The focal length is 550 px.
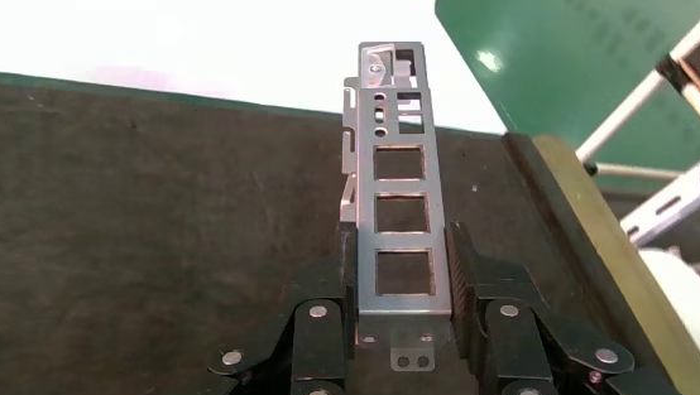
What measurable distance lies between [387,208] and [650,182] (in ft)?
4.16

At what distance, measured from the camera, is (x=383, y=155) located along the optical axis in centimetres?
18.7

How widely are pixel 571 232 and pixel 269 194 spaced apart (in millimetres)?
198

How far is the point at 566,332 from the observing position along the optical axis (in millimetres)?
113

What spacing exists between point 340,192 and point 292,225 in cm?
4.1

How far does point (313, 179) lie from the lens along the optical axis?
29.8 cm

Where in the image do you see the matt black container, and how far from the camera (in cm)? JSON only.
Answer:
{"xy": [22, 246], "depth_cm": 21.1}

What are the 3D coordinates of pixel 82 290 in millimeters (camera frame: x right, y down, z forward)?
(-101, 36, 209)

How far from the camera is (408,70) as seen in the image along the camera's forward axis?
208mm

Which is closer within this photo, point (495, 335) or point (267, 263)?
point (495, 335)

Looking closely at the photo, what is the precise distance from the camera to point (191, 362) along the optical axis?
0.21 meters

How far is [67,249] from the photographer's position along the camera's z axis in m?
0.22

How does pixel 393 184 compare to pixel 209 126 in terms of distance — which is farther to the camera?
pixel 209 126

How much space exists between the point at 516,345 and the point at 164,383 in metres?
0.14

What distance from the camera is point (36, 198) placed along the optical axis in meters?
0.23

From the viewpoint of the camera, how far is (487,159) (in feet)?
1.23

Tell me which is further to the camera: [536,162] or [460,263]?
[536,162]

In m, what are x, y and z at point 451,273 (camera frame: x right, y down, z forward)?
(0.029, 0.021, 0.153)
